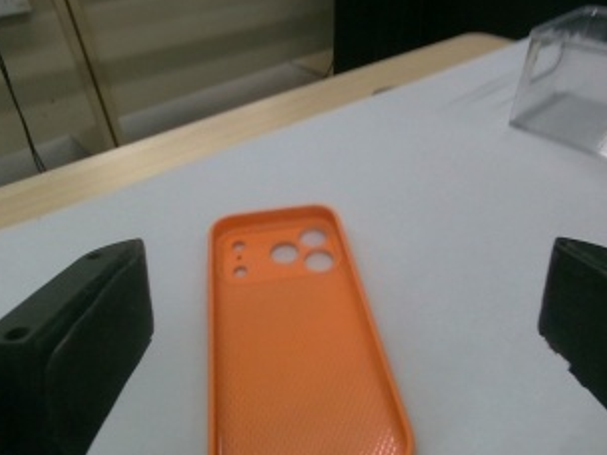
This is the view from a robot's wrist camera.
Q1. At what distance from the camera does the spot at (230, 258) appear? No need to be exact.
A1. around 24 cm

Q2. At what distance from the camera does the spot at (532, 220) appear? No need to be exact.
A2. around 27 cm

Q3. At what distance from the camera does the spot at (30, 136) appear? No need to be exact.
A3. around 124 cm

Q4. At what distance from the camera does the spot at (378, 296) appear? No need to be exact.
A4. around 22 cm

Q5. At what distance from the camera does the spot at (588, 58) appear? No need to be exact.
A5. around 30 cm

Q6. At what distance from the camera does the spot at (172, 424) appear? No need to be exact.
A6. around 18 cm

